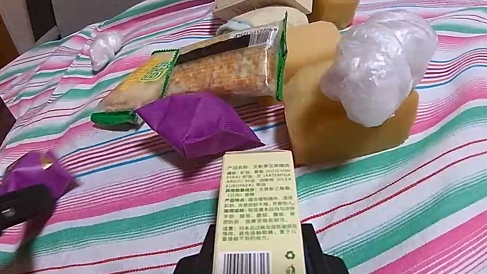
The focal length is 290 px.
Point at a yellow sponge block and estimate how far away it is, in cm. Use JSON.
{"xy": [342, 128], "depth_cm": 13.9}
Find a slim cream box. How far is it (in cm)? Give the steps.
Position in the image: (258, 232)
Edges: (215, 237), (301, 237)
Apparent size = 301 - 215 = 86 px
Real size ≈ 3.0 cm
Depth = focal length × real size / apparent size = 290 × 3.0 / 86 = 10.1 cm
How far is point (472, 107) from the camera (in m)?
0.156
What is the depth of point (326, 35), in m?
0.192
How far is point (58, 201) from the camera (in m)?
0.161
